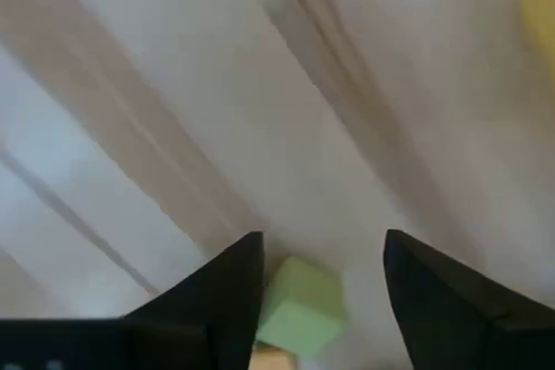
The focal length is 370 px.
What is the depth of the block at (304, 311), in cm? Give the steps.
True size ≈ 3.9 cm
Endpoints: (289, 350), (322, 268)
Size in pixels = √((322 − 289)² + (350 − 268)²) = 88 px
Distance from the camera = focal length × true size / size in pixels = 370 × 3.9 / 88 = 16.4 cm
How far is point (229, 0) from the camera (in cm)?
12.7
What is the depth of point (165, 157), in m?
0.156
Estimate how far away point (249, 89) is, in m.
0.141
